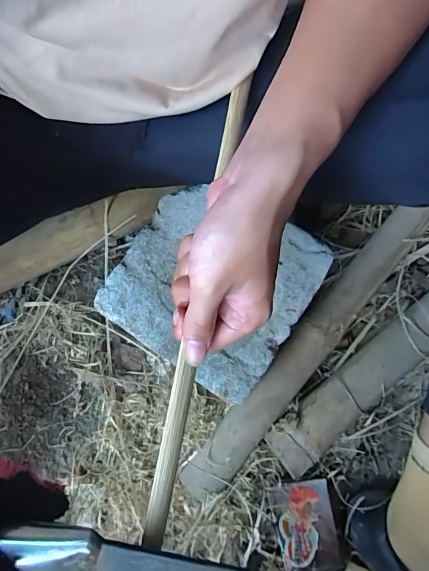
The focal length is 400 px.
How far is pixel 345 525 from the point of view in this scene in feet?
1.55

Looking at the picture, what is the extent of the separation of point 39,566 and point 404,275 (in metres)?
0.49

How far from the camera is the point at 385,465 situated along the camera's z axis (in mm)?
520

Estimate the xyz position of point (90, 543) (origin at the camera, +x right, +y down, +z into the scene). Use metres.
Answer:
(-0.071, 0.147, 0.225)

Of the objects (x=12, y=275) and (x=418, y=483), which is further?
(x=12, y=275)

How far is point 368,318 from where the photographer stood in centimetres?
53.0

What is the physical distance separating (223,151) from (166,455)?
0.22 meters

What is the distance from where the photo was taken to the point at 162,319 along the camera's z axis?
42.2 centimetres

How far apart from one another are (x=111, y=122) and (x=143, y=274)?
16.5 cm

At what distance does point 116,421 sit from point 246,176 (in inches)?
14.07

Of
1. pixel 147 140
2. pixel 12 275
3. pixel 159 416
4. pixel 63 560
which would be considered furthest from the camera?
pixel 159 416

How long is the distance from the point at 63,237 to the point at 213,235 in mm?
274

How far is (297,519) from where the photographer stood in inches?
17.91

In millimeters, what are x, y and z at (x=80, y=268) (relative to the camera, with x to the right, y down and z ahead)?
(-186, -23, 533)

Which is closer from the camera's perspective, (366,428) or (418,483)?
(418,483)

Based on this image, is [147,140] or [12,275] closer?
[147,140]

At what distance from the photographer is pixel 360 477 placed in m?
0.51

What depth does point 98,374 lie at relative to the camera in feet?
1.57

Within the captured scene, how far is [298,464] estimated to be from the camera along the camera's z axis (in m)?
0.45

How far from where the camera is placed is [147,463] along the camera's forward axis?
1.536 feet

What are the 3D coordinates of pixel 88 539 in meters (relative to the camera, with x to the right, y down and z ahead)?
(-0.073, 0.145, 0.226)

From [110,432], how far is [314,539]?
250 millimetres

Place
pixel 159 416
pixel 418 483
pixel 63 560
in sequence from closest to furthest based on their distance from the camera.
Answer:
pixel 63 560
pixel 418 483
pixel 159 416
